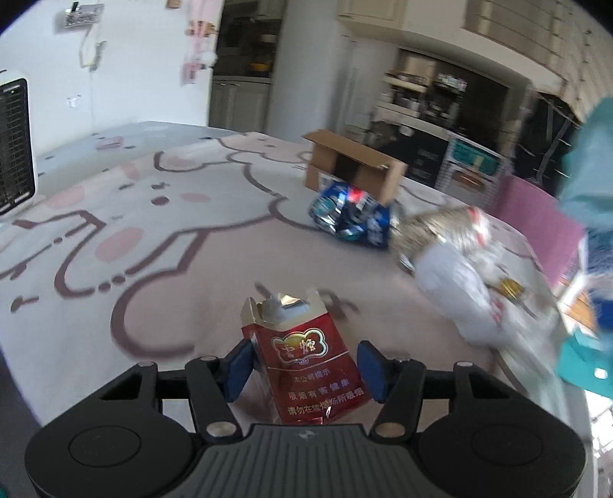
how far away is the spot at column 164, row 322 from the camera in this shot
Around 19.0 centimeters.
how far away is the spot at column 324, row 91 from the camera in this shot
Around 185.0 centimeters.
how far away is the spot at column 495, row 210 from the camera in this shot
Around 157.0 centimeters.
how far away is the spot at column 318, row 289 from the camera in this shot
Around 24.9 centimeters.
